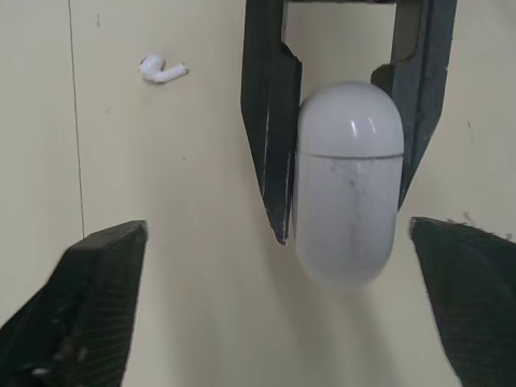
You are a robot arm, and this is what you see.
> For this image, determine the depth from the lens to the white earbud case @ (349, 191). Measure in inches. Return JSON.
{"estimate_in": 3.5}
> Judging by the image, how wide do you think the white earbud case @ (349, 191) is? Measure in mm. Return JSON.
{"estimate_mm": 23}
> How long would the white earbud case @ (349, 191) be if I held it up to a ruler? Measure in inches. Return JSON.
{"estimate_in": 1.9}
